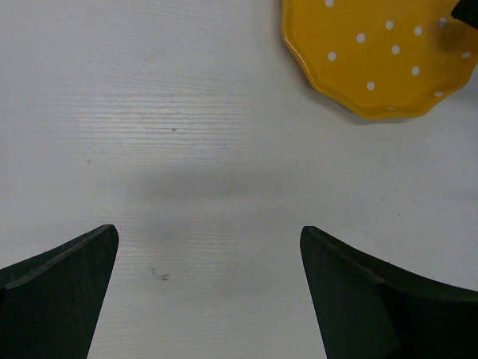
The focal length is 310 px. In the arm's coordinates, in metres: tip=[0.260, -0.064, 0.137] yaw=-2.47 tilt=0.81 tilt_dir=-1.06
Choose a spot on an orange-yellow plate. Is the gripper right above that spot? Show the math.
Orange-yellow plate: at (388, 59)
Spot straight below the gripper: (190, 202)
Offset right in the image ~ 0.171 m
Offset up in the image ~ 0.126 m
Image right, in the arm's axes = (cos(yaw), sin(yaw)) = (cos(-2.47), sin(-2.47)) = (-0.783, -0.622)
Image up, in the arm's axes = (-sin(yaw), cos(yaw)) = (0.622, -0.783)
Move = offset right * image right + offset up * image up = 0.171 * (-0.783, -0.622) + 0.126 * (0.622, -0.783) = (-0.056, -0.205) m
New position = tip + move = (0.260, -0.064) + (-0.056, -0.205) = (0.204, -0.269) m
Length of the move = sqrt((-0.056)**2 + (-0.205)**2) = 0.213 m
Lined up (within 0.02 m)? 0.213 >= 0.02, so no
